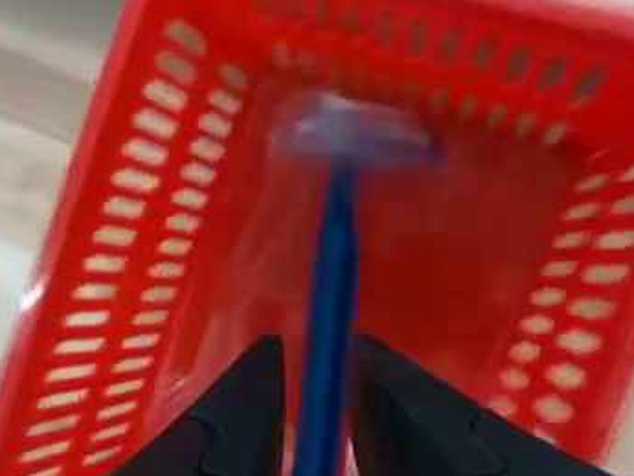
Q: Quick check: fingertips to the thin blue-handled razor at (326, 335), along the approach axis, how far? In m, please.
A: 0.043 m.
